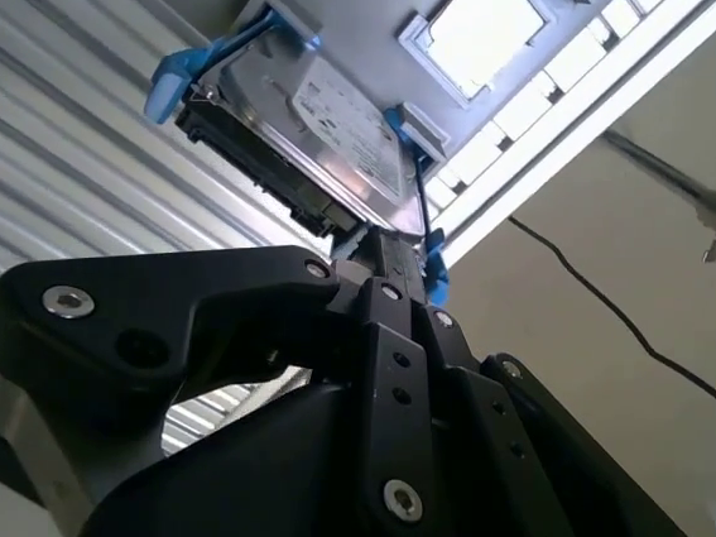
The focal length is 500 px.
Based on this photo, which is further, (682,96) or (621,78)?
(682,96)

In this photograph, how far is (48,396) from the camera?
0.226ft

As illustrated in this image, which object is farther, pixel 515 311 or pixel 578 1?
pixel 515 311

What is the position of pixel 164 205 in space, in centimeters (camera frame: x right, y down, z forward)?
(-12.9, -4.2, 33.7)

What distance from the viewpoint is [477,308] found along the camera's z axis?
1.359 metres

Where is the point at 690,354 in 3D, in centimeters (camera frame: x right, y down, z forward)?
(98.9, 25.5, 145.0)

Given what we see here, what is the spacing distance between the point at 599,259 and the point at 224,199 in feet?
3.841

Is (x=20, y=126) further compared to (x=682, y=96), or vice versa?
(x=682, y=96)

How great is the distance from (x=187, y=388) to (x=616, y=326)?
1.530 metres

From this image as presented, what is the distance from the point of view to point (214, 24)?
0.277 metres

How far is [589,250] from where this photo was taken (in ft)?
4.109

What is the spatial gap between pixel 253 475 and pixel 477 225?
29.5 centimetres

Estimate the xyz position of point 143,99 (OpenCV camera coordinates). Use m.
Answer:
(-0.128, -0.101, 0.302)

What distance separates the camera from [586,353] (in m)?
1.458

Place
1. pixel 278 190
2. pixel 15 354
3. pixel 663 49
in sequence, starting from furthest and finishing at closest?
1. pixel 663 49
2. pixel 278 190
3. pixel 15 354

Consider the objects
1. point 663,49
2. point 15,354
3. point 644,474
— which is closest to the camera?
point 15,354

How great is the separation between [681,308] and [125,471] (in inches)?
62.52

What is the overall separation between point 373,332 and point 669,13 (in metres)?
0.288

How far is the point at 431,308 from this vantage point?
126 millimetres

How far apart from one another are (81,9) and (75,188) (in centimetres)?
11.0

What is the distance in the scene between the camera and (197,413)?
44.0 cm

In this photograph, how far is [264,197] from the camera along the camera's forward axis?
33.4 centimetres

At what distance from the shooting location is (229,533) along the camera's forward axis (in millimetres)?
58
